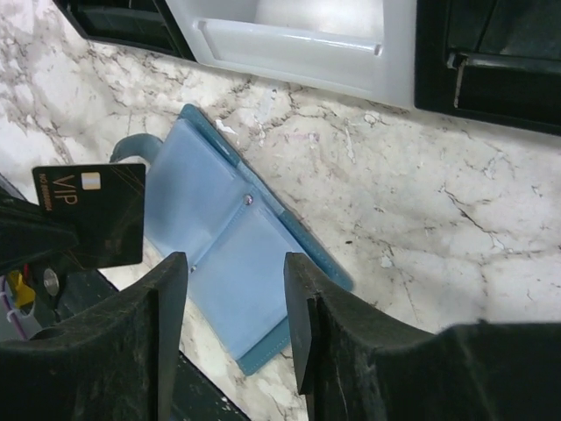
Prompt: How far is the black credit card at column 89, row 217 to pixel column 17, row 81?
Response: 29.5 centimeters.

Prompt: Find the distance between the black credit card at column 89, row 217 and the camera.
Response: 20.3 centimeters.

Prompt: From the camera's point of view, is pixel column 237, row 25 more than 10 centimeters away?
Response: Yes.

